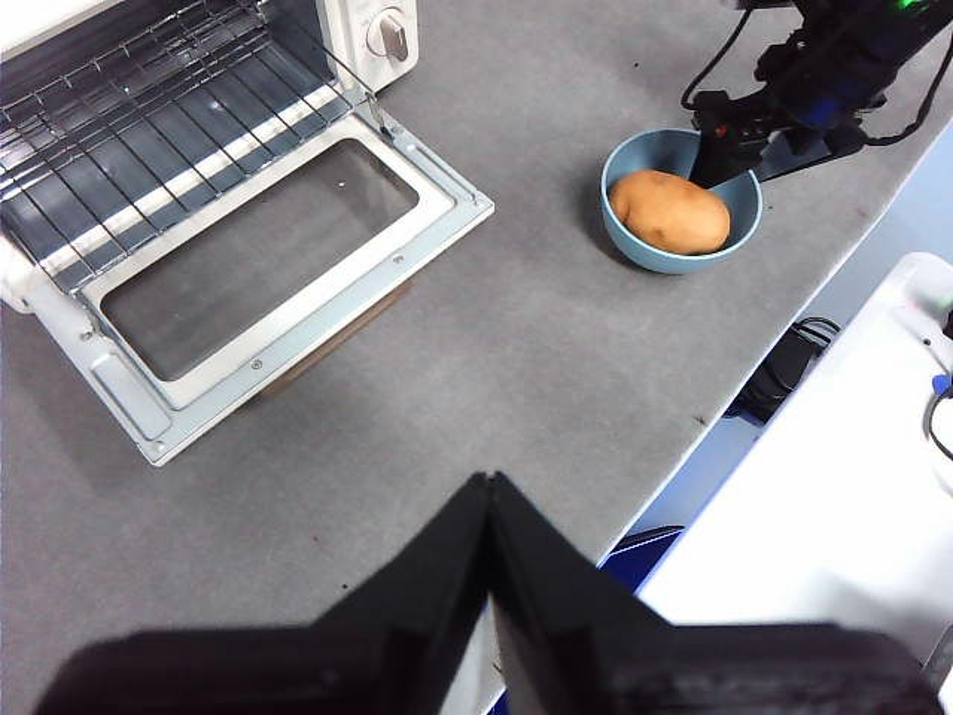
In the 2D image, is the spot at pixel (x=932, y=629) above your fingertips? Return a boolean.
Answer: false
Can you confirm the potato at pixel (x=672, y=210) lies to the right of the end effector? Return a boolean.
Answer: true
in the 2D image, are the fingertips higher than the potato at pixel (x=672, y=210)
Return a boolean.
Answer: false
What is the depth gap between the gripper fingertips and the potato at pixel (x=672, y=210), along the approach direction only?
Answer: ~40.3 centimeters
